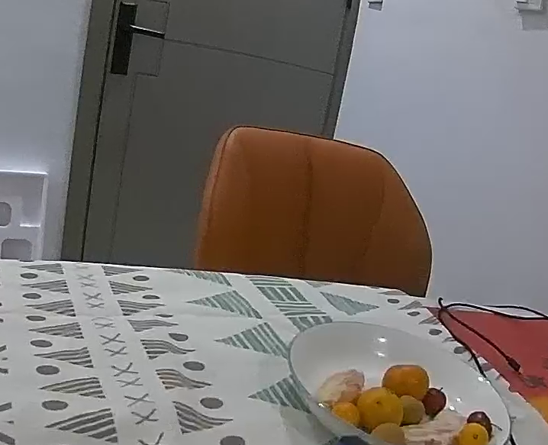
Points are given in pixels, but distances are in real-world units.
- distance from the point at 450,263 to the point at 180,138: 0.95 m
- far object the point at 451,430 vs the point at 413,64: the point at 413,64
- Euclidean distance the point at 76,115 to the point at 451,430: 1.57 m
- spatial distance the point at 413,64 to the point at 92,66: 0.98 m
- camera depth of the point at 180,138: 1.85 m
